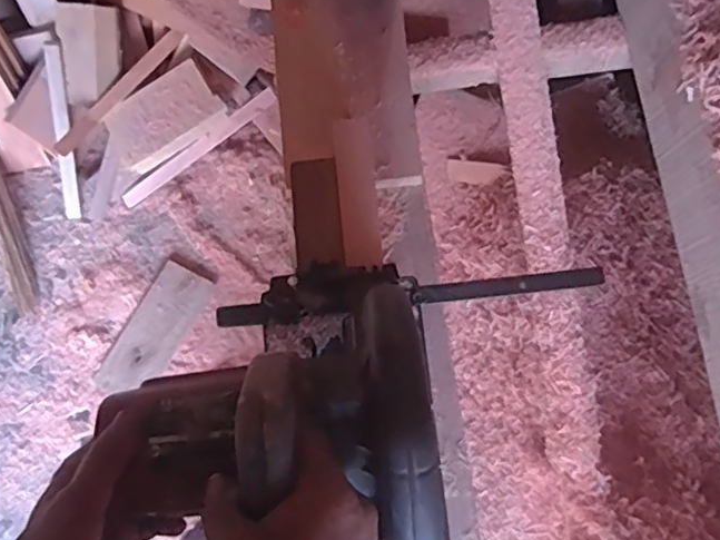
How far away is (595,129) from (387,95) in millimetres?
570

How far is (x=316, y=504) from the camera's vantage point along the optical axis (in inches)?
12.76

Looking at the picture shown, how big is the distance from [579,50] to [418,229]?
1.133ft

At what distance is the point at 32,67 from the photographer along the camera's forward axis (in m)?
1.247

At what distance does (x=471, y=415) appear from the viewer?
1169 millimetres

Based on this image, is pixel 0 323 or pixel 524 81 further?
pixel 0 323

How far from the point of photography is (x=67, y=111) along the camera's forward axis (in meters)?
1.250

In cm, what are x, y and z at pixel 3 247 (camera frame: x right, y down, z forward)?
(-71.1, -4.4, 131.2)

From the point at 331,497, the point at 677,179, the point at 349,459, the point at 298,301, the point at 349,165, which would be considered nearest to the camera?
the point at 331,497

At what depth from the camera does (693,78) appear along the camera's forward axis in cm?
68.3

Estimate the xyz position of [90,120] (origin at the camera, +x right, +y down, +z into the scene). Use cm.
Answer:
(-49.7, -27.5, 121.2)

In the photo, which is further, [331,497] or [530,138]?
[530,138]

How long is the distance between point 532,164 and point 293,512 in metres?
0.610

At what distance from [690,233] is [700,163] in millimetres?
83

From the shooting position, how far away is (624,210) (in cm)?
106.6

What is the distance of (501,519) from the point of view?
1106 millimetres

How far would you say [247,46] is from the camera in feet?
3.765

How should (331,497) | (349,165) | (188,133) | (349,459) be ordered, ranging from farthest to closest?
(188,133) > (349,165) > (349,459) > (331,497)

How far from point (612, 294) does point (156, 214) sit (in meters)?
0.876

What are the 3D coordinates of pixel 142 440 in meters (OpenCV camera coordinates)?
(-0.135, 0.106, 0.411)

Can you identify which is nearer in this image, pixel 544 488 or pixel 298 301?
pixel 298 301

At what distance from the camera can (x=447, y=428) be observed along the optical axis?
62.8 centimetres

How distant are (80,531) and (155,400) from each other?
3.42 inches
